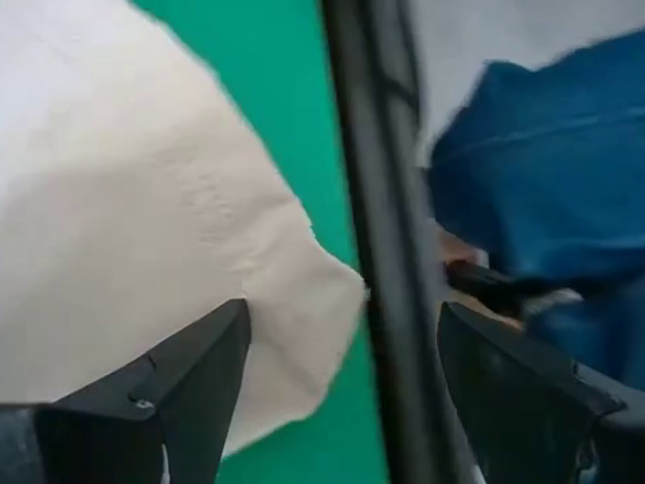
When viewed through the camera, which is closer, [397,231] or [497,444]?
[497,444]

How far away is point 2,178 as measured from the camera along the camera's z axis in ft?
0.355

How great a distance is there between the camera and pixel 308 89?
0.144 m

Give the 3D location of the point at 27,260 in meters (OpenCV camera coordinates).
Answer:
(-0.077, 0.005, 0.107)

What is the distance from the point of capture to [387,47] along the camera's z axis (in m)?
0.154

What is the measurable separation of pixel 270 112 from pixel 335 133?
2.2cm

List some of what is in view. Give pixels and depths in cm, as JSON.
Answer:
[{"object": "dark bar", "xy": [372, 202], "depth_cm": 13.7}]

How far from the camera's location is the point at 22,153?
111 mm

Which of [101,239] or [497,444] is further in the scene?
[101,239]

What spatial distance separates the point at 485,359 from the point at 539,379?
15 millimetres

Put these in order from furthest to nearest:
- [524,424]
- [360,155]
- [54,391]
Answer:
1. [360,155]
2. [54,391]
3. [524,424]

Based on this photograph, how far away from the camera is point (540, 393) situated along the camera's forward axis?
6.8cm

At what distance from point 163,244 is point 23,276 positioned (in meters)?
0.036

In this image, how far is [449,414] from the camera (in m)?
0.123

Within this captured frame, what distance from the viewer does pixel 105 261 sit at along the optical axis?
112mm

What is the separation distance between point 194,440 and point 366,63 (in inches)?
5.08

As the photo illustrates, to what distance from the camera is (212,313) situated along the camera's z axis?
0.094 m

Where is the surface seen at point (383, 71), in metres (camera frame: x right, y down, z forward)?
(0.021, -0.058, 0.151)
